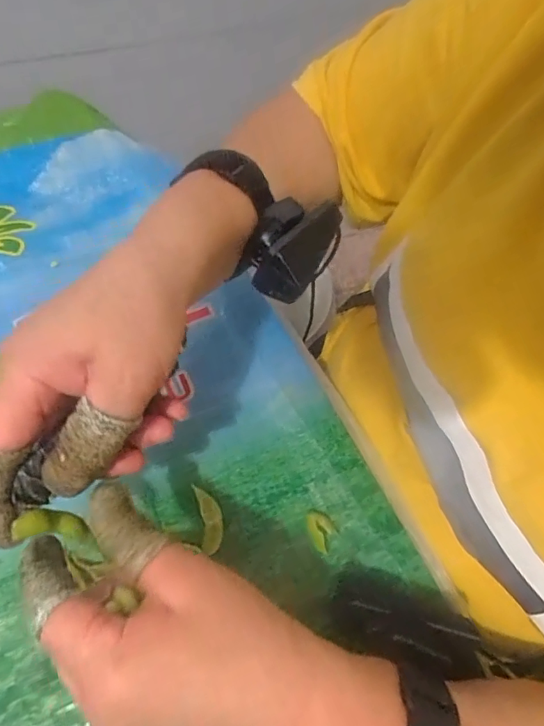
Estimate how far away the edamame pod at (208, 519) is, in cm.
29.9
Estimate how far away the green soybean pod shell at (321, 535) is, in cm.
29.9
